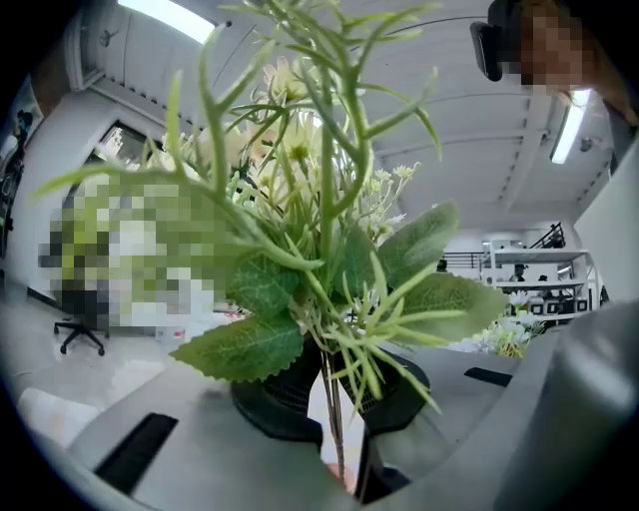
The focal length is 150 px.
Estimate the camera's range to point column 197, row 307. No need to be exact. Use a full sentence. From the viewpoint of this photo, point column 197, row 307 is 1.4 m away.
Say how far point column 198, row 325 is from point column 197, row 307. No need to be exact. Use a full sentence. In the real scene, point column 198, row 325 and point column 197, row 307 are separated by 0.2 m, point to point.
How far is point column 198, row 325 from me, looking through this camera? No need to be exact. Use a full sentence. Point column 198, row 325 appears at a camera distance of 1.4 m.
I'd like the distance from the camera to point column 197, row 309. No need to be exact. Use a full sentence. Point column 197, row 309 lies at roughly 1.4 m from the camera.
